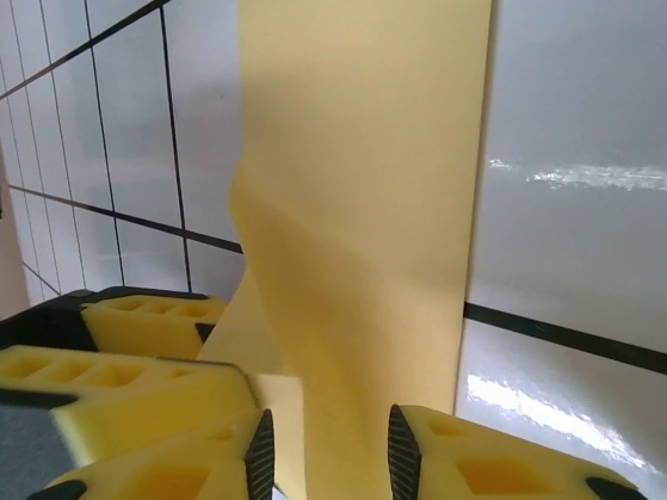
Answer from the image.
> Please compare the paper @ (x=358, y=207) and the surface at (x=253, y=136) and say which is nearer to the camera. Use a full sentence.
Checking the paper @ (x=358, y=207) against the surface at (x=253, y=136), the one with less depth is the paper @ (x=358, y=207).
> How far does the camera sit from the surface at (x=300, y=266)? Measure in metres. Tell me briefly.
The surface at (x=300, y=266) is at a depth of 0.157 m.
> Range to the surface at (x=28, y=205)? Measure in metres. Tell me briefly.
The scene depth at the surface at (x=28, y=205) is 0.513 m.
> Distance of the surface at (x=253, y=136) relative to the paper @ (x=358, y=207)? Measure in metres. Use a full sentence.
The distance separating the paper @ (x=358, y=207) and the surface at (x=253, y=136) is roughly 0.055 m.
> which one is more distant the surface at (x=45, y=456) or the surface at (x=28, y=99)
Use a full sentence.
Comparing how far the surface at (x=45, y=456) and the surface at (x=28, y=99) are from the camera, the farther is the surface at (x=28, y=99).
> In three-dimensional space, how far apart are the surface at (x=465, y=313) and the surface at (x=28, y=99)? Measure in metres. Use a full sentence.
Measured in 3D, the distance from the surface at (x=465, y=313) to the surface at (x=28, y=99) is 0.460 m.
